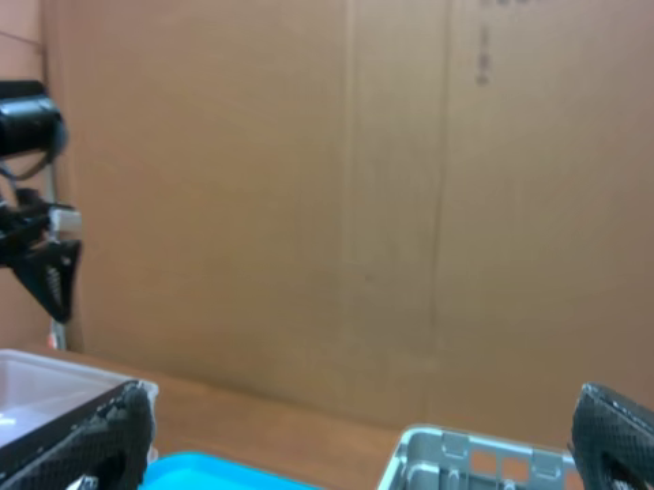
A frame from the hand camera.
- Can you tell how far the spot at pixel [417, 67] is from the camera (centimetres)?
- 61.0 cm.
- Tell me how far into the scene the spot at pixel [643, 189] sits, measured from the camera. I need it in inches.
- 19.9 in.
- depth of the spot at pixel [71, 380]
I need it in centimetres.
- 65.5 cm.
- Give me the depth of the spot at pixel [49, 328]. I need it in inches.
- 43.6 in.
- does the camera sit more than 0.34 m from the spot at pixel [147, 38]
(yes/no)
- Yes.
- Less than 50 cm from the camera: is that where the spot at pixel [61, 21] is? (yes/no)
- No.
